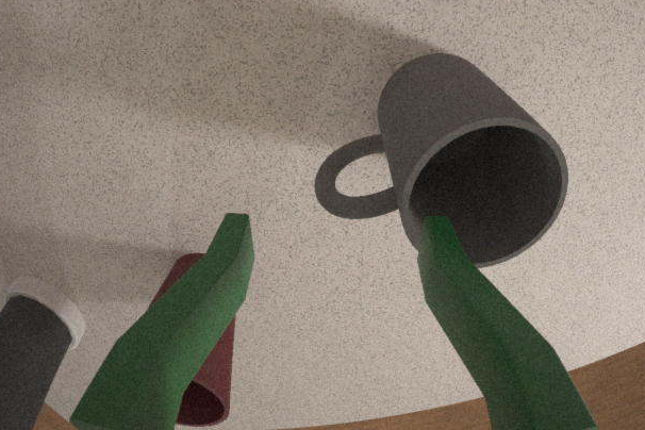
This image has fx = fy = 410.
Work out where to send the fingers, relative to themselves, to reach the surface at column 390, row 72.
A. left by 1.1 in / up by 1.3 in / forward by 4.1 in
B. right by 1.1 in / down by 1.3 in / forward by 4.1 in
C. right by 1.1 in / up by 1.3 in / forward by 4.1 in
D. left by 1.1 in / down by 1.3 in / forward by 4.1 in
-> C
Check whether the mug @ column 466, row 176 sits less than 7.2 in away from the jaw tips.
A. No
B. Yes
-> B
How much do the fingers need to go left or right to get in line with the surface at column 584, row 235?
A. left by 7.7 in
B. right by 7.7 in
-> B
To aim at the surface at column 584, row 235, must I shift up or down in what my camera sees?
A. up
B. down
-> B
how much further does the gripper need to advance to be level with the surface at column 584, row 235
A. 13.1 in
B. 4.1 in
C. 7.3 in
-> B
